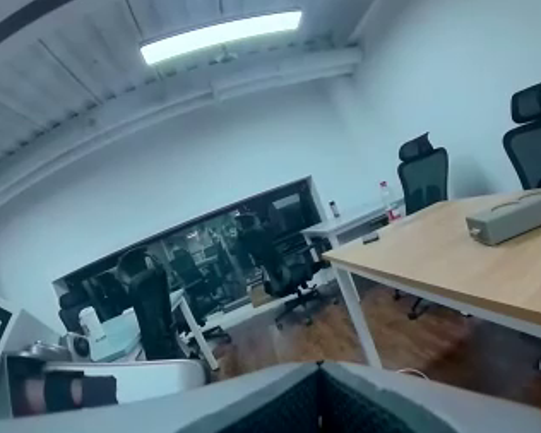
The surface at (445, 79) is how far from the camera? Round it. 1.7 m
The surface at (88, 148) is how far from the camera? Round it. 2.5 m
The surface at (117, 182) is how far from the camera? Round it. 3.0 m
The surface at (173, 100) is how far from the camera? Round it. 2.5 m
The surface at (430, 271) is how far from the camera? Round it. 0.5 m
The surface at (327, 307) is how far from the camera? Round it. 2.4 m
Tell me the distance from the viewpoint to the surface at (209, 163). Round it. 3.1 m
